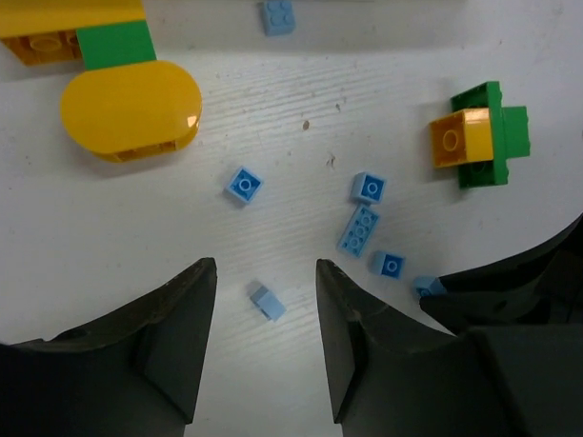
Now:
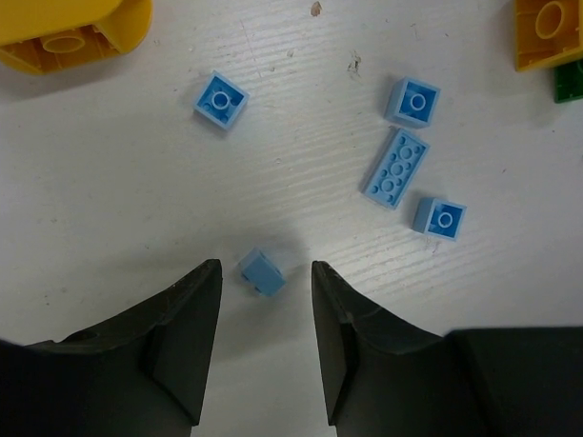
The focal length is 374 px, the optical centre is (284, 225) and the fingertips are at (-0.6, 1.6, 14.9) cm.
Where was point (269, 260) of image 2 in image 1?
[274, 293]
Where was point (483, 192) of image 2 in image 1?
[416, 247]
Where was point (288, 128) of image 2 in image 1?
[287, 202]
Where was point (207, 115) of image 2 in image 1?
[235, 194]
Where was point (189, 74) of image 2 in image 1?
[221, 165]
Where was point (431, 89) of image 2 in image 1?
[380, 180]
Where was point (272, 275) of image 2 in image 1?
[278, 304]
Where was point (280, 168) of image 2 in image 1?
[281, 229]
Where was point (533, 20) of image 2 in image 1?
[441, 139]
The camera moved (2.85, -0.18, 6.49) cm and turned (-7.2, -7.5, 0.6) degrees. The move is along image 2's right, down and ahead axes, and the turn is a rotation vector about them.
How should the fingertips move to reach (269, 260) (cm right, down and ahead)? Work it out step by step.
Match in image 1: (274, 293)
Lens distortion: small
Without the rotation = (274, 293) rotated by (7.2, 7.5, -0.6) degrees = (323, 245)
Shift in x = 323 - 269 = 54 px
Pixels from centre = 323 - 284 = 39 px
Depth = (focal length * move right - pixels from centre * move ahead) / shift = (374 * 2.85 - 39 * 6.49) / 54 = (1065.9 - 253.11) / 54 = 812.79 / 54 = 15.1 cm
Right of the camera = (x - centre x) * depth / focal length = (269 - 284) * 15.1 / 374 = -0.6 cm
Down from the camera = (y - centre y) * depth / focal length = (260 - 225) * 15.1 / 374 = 1.4 cm
From the fingertips = (right, down, depth) - fingertips = (-0.6, 1.4, 15.1) - (-0.6, 1.6, 14.9) = (0.0, -0.2, 0.2) cm
Between the fingers? yes
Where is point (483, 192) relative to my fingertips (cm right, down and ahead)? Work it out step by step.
Match in image 1: (416, 247)
Lens distortion: small
Without the rotation = (416, 247) rotated by (7.2, 7.5, -0.6) degrees = (474, 198)
Shift in x = 474 - 483 = -9 px, too small to triangulate
Depth: about 17.1 cm
Right of the camera = (x - centre x) * depth / focal length = (483 - 284) * 17.1 / 374 = 9.1 cm
Down from the camera = (y - centre y) * depth / focal length = (192 - 225) * 17.1 / 374 = -1.5 cm
From the fingertips = (right, down, depth) - fingertips = (9.1, -1.5, 17.1) - (-0.6, 1.6, 14.9) = (9.7, -3.1, 2.2) cm
Between the fingers? no
